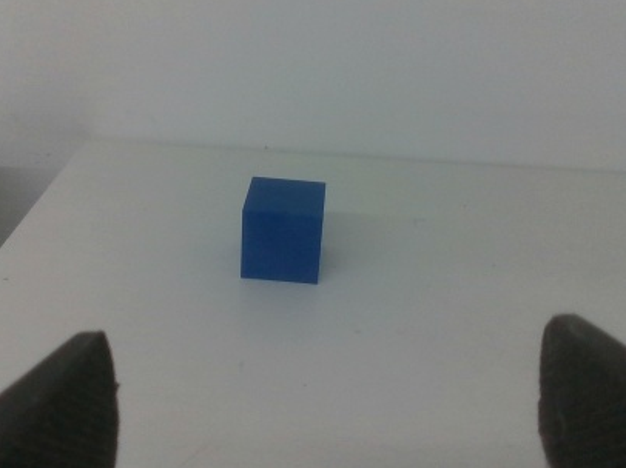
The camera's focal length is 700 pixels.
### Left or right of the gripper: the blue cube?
Left.

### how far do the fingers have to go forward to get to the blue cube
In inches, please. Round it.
Approximately 12 in.

